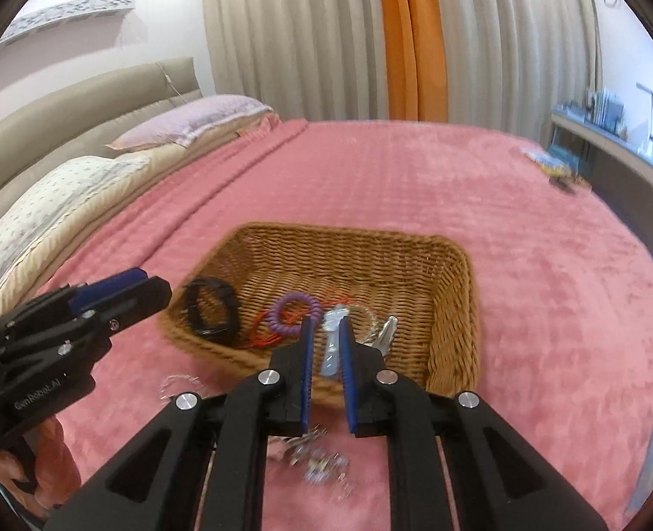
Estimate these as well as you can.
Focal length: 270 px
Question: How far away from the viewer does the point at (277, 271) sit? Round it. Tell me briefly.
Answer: 34 cm, roughly.

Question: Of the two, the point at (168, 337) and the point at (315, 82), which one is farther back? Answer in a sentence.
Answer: The point at (315, 82) is farther.

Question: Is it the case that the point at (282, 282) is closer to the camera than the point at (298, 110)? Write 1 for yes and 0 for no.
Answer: 1

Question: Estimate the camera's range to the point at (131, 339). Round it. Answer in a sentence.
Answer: I'd estimate 27 cm.

